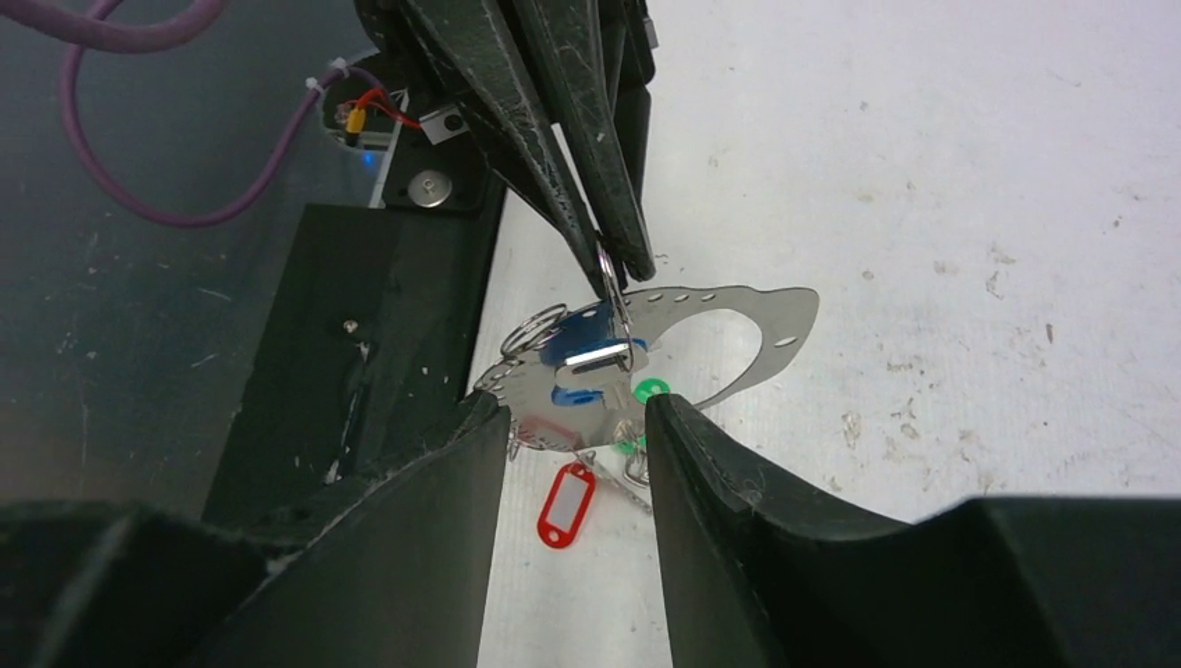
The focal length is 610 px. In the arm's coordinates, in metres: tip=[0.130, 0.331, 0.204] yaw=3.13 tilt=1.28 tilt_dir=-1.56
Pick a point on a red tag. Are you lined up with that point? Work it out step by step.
Red tag: at (571, 490)
Spot straight below the gripper: (598, 511)
Offset right in the image ≈ -0.014 m
Offset up in the image ≈ 0.011 m
Image right, in the arm's axes = (cos(yaw), sin(yaw)) = (cos(3.13), sin(3.13)) = (-1.000, 0.012)
Image up, in the arm's axes = (-sin(yaw), cos(yaw)) = (-0.012, -1.000)
Move = offset right × image right + offset up × image up = -0.014 × (-1.000, 0.012) + 0.011 × (-0.012, -1.000) = (0.014, -0.011) m
Target = tip + move = (0.130, 0.331) + (0.014, -0.011) = (0.144, 0.320) m
Length of the move = √(0.014² + (-0.011)²) = 0.018 m
Lined up (within 0.02 m)? 0.018 < 0.02, so yes
